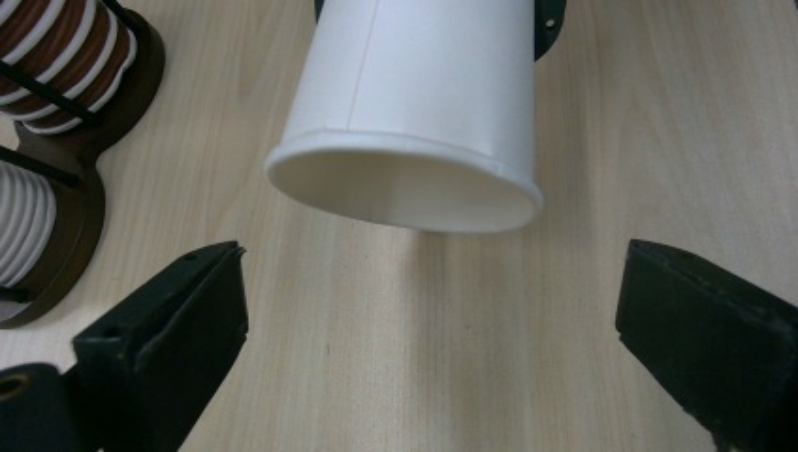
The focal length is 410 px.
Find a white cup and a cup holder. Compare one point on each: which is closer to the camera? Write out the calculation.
White cup: pixel (414, 113), depth: about 8.0 cm
Cup holder: pixel (57, 217), depth: about 21.9 cm
Compare the depths: 8.0 < 21.9
Closer to the camera: white cup
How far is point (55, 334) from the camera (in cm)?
21.0
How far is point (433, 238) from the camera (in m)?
0.172
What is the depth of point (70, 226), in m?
0.216
